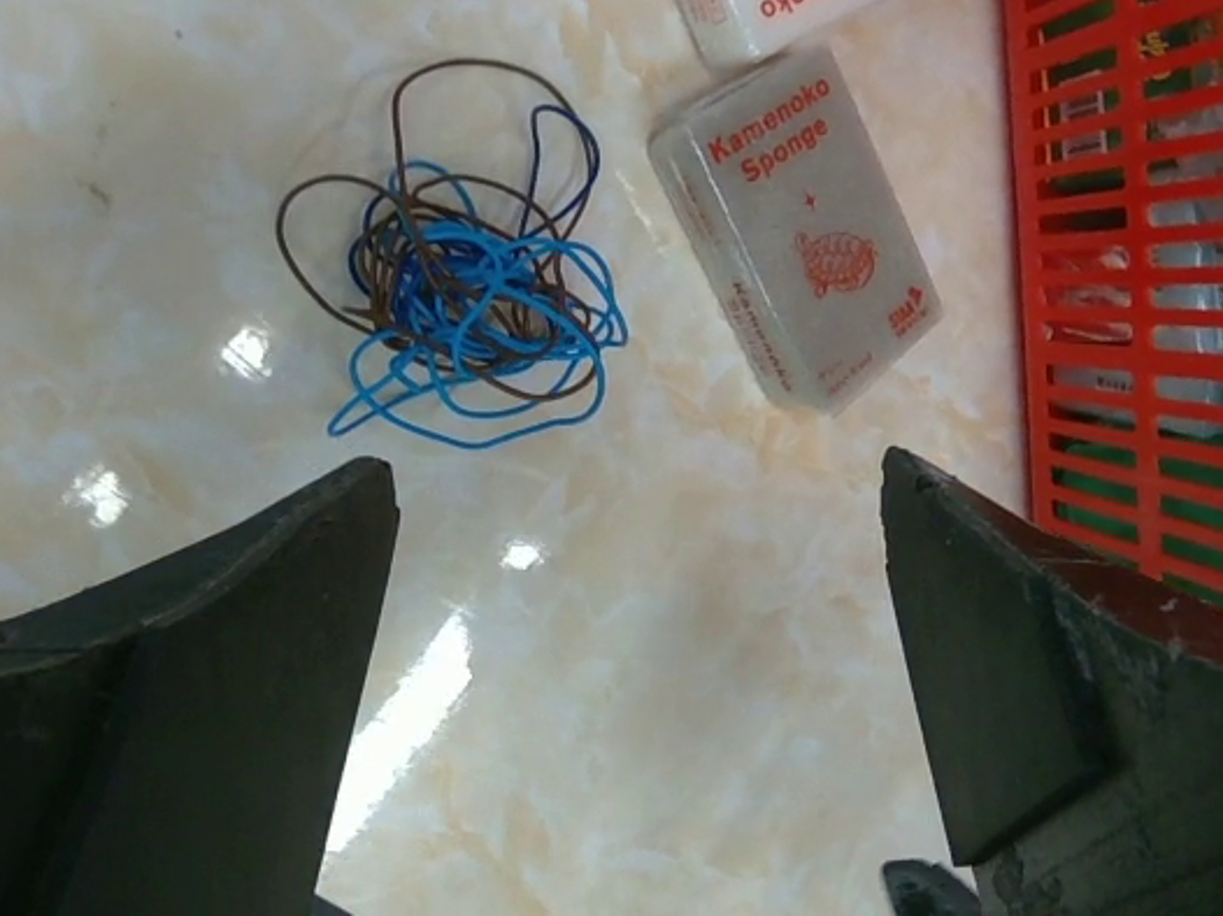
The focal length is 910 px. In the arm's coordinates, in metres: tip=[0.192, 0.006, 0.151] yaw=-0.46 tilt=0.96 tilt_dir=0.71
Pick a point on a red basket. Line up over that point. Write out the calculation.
Red basket: pixel (1182, 66)
Going straight down, the gripper lands at: (412, 418)
Gap right in the image ≈ 0.236 m
Gap up in the image ≈ 0.114 m
Image right, in the arm's axes = (cos(yaw), sin(yaw)) = (cos(-0.46), sin(-0.46)) = (0.896, -0.444)
Image up, in the arm's axes = (-sin(yaw), cos(yaw)) = (0.444, 0.896)
Move = gap right × image right + gap up × image up = 0.236 × (0.896, -0.444) + 0.114 × (0.444, 0.896) = (0.262, -0.003) m
New position = tip + move = (0.192, 0.006) + (0.262, -0.003) = (0.454, 0.003) m
Length of the move = √(0.262² + (-0.003)²) = 0.262 m
Already lined up (within 0.02 m)? 0.262 ≥ 0.02, so no
